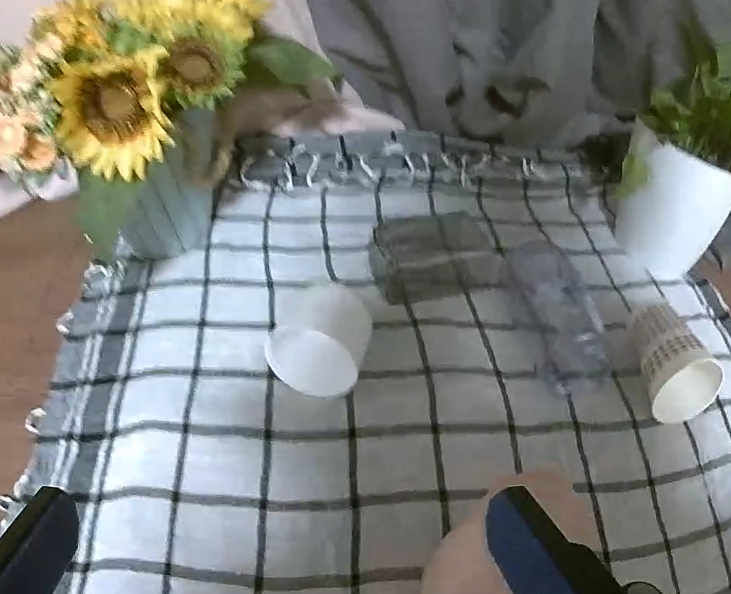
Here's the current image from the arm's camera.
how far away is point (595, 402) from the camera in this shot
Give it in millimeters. 379 mm, roughly.
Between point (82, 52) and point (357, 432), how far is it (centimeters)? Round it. Best guess: 34 cm.
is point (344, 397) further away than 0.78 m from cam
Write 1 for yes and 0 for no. 0
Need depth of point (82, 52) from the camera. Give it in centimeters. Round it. Close to 28 cm.
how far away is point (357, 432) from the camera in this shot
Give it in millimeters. Approximately 348 mm.
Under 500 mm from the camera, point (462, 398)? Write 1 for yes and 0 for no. 1
